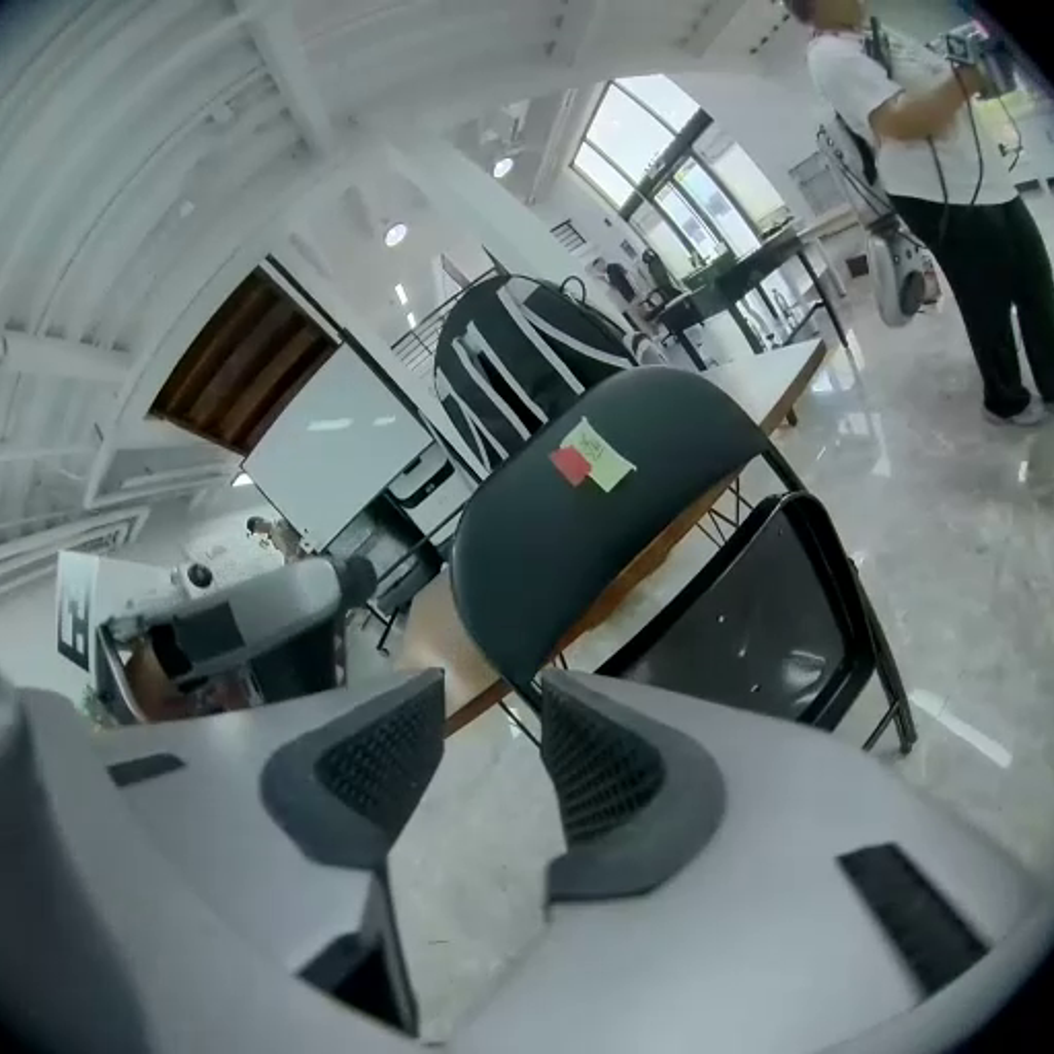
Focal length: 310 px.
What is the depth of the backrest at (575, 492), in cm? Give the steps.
True span ≈ 17.8 cm
Opposite edges: (527, 443), (634, 554)
Apparent span = √((634 - 527)² + (554 - 443)²) = 154 px
Depth = focal length × true span / apparent span = 310 × 17.8 / 154 = 35.8 cm
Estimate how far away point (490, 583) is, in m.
0.34
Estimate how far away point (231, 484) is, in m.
3.18
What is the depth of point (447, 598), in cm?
72.1
